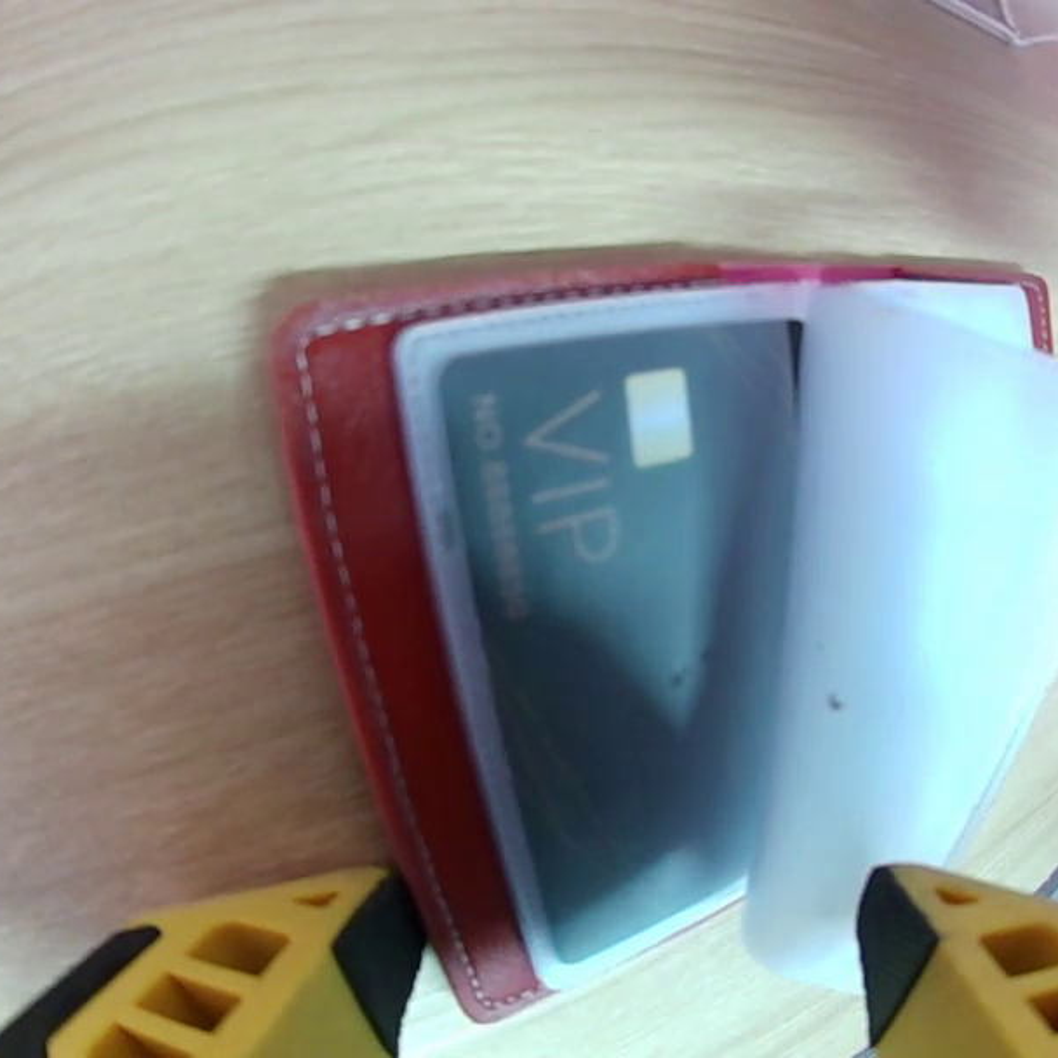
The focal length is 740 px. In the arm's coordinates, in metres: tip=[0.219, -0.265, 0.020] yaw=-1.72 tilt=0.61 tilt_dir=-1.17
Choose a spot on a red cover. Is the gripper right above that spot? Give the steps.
Red cover: pixel (333, 366)
Spot straight below the gripper: (608, 874)
Offset right in the picture ≈ -0.031 m
Offset up in the picture ≈ 0.068 m
Picture right, in the arm's axes = (cos(yaw), sin(yaw)) = (cos(-1.72), sin(-1.72)) = (-0.149, -0.989)
Picture up, in the arm's axes = (-sin(yaw), cos(yaw)) = (0.989, -0.149)
Move = offset right · picture right + offset up · picture up = -0.031 · (-0.149, -0.989) + 0.068 · (0.989, -0.149) = (0.072, 0.021) m
Goal = tip + move = (0.219, -0.265) + (0.072, 0.021) = (0.291, -0.244) m
Length of the move = √(0.072² + 0.021²) = 0.075 m
Lined up (within 0.02 m)? 0.075 ≥ 0.02, so no
